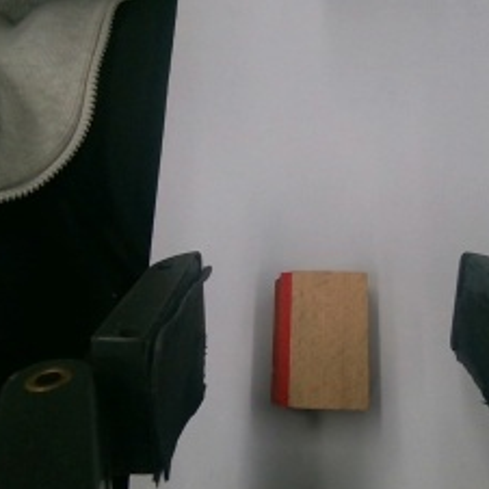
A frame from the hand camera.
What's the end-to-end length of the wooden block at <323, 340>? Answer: 35 millimetres.
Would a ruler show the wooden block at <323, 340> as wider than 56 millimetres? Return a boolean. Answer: False
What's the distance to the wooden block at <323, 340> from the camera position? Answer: 122 millimetres.
